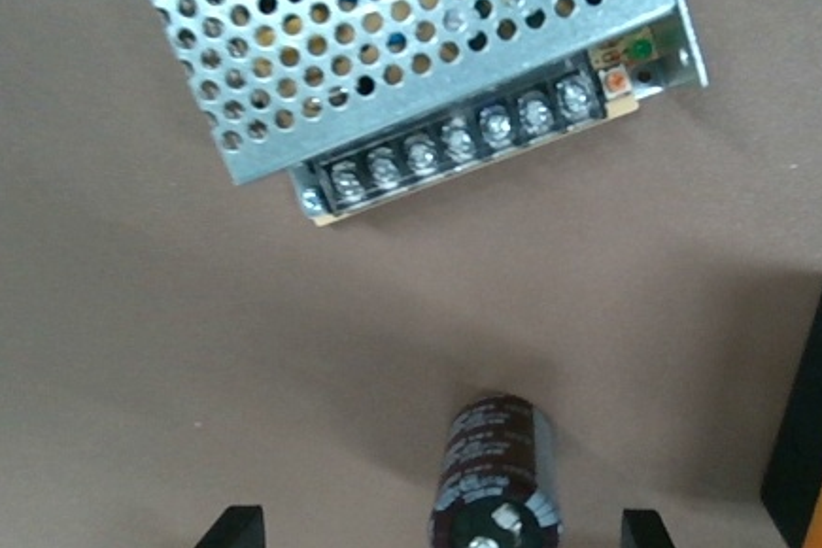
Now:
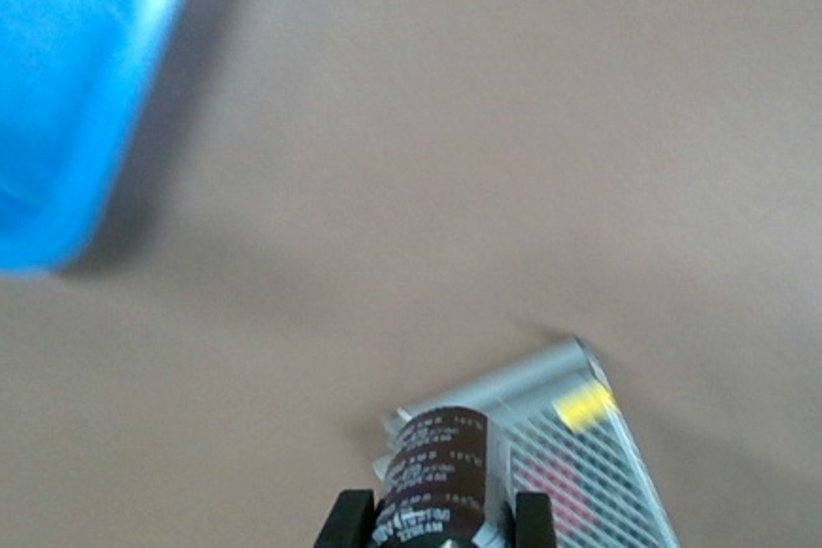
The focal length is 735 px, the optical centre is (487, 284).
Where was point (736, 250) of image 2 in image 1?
out of view
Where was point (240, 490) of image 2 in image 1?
out of view
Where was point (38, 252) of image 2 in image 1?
out of view
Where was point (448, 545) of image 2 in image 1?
moved
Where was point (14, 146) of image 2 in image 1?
out of view
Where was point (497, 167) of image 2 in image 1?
out of view
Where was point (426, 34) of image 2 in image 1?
out of view
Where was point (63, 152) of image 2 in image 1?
out of view
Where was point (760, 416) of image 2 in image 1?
out of view
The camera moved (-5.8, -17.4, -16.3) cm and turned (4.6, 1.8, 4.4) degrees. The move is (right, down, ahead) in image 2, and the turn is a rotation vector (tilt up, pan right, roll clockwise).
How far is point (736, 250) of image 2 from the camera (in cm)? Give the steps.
Same point in image 1: out of view, so can't triangulate
Depth: about 31.8 cm
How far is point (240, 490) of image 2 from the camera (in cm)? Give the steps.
Same point in image 1: out of view, so can't triangulate
Depth: about 33.8 cm
